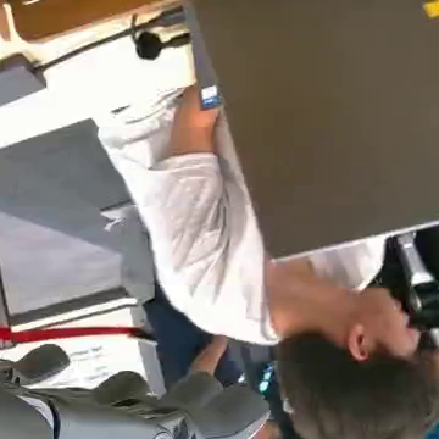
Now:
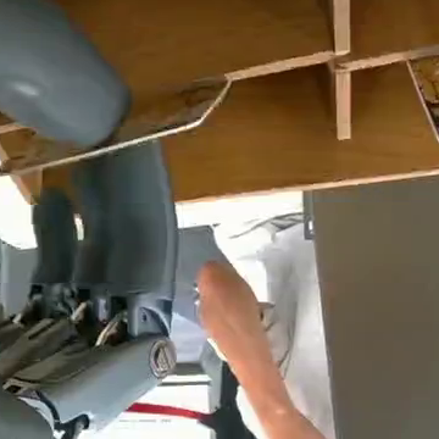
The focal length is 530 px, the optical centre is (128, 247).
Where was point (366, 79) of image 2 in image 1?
out of view
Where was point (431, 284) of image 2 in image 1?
[301, 87]
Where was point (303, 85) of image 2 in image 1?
out of view
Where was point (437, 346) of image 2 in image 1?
[311, 128]
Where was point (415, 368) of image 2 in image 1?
[298, 146]
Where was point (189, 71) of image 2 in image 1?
out of view
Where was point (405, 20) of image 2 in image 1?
out of view
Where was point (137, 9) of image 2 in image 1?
out of view
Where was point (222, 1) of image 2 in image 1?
out of view
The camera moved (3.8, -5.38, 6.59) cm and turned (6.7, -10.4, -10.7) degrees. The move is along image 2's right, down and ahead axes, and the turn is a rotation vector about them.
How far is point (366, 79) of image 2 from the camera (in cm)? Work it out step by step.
Same point in image 1: out of view, so can't triangulate
Depth by eye ≈ 15.4 cm
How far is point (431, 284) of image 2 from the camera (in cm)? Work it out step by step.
Same point in image 1: (301, 87)
Lens distortion: small
Without the rotation = (301, 87) rotated by (-6.7, 10.4, 10.7) degrees = (432, 188)
Disparity in y = 188 − 284 = -96 px
Pixels from centre = 188 − 247 = -59 px
Depth = (focal length × move down − pixels from centre × move ahead) ÷ disparity = (530 × (-5.38) − (-59) × 6.59) ÷ (-96) = (-2851.4 − (-388.81)) ÷ (-96) = -2462.59 ÷ (-96) = 25.7 cm
